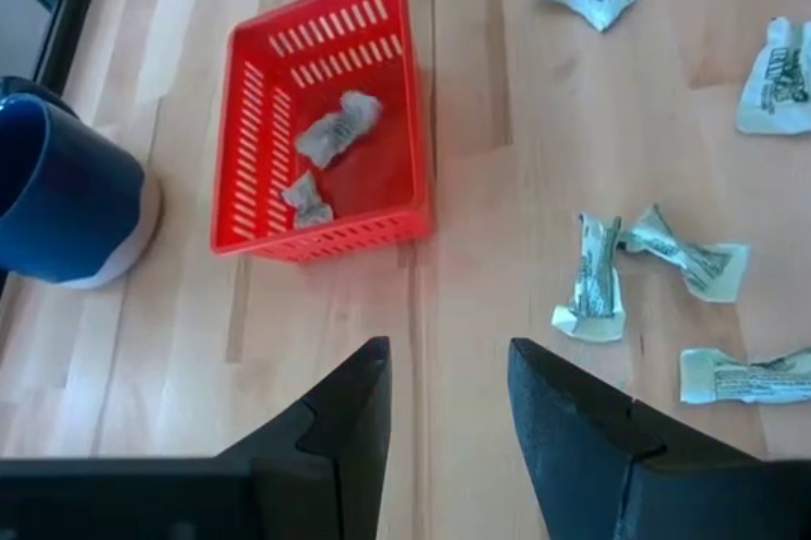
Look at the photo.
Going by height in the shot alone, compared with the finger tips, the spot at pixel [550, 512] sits lower.
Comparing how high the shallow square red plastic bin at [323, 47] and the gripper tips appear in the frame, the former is higher.
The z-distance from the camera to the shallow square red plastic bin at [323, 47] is 29.8cm.
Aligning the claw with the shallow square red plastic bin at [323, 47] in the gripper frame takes 6.2cm to the left and 8.5cm up.
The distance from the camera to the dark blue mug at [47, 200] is 27.0cm.
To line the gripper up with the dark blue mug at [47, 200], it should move 21.2cm to the left and 0.2cm up.
